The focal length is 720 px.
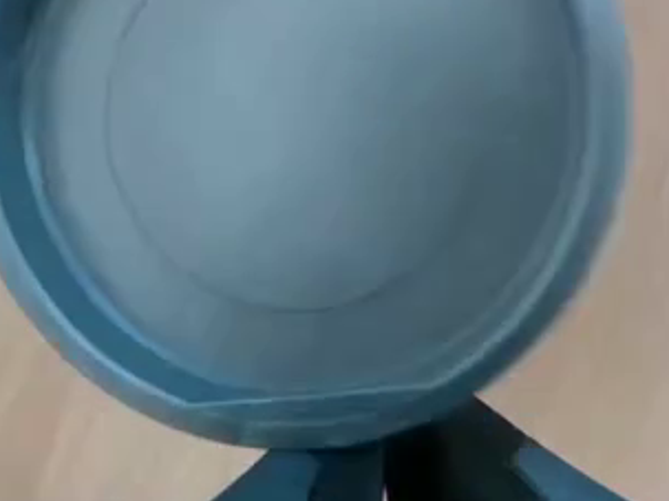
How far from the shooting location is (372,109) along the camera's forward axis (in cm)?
9.8

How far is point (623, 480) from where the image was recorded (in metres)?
0.300

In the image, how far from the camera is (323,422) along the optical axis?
0.250ft

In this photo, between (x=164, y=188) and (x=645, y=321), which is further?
(x=645, y=321)

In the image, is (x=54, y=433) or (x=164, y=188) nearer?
(x=164, y=188)

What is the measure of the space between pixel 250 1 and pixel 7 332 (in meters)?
0.110

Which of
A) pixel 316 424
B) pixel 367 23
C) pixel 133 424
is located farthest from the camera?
pixel 133 424

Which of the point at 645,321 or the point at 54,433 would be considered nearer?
the point at 54,433

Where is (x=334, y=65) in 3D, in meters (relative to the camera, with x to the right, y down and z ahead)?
(0.000, -0.025, 0.098)

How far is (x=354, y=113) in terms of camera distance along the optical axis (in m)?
0.098

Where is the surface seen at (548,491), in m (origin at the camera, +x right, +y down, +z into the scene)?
(0.019, 0.021, 0.063)

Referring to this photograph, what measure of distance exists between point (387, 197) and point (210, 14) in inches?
1.37

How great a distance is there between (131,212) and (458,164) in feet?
0.151

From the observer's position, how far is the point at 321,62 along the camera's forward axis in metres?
0.098

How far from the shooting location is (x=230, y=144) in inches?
3.92

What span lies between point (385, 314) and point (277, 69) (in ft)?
0.121

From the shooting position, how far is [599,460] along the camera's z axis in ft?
0.987

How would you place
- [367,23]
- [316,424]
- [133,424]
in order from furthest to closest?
[133,424], [367,23], [316,424]

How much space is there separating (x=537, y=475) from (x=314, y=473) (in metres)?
0.021

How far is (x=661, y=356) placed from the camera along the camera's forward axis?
29.0cm

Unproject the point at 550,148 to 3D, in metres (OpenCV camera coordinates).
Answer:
(0.029, -0.014, 0.097)

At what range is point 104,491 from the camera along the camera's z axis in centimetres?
16.8
